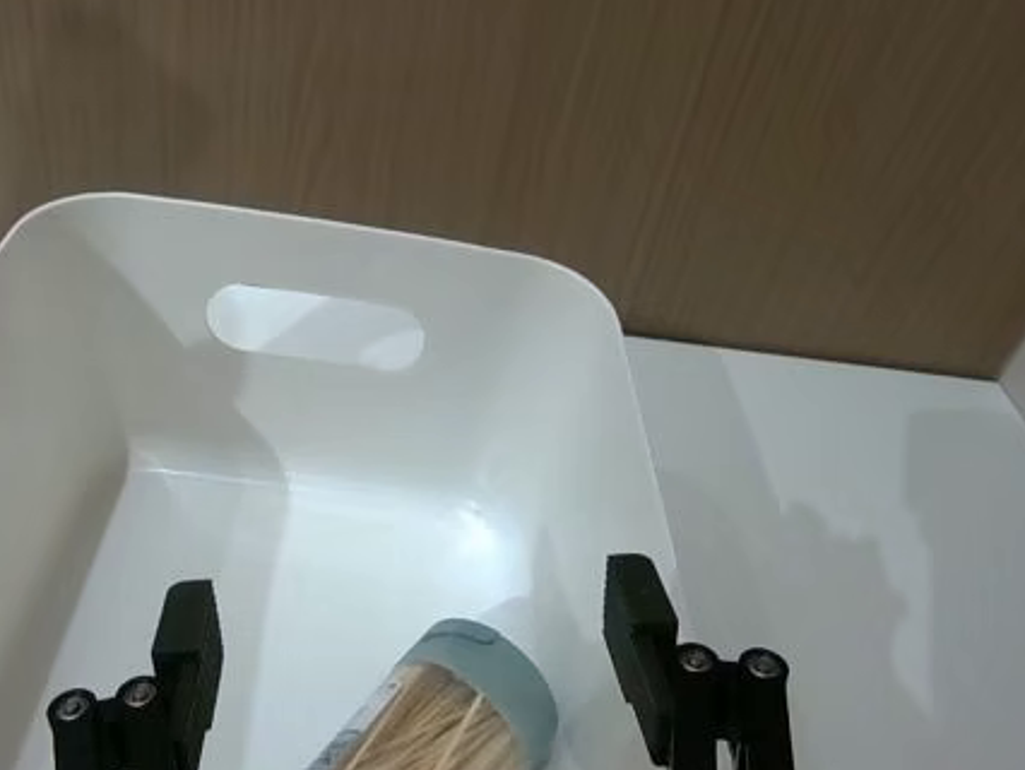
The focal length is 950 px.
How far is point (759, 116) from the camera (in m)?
0.43
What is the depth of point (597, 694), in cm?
26.8
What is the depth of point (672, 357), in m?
0.50
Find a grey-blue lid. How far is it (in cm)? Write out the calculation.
Position in the image: (472, 648)
Opposite edges: (432, 629), (552, 740)
Apparent size = sqrt((552 - 432)^2 + (740 - 629)^2) = 163 px
Real size: about 4.8 cm
Depth = focal length * real size / apparent size = 950 * 4.8 / 163 = 28.0 cm
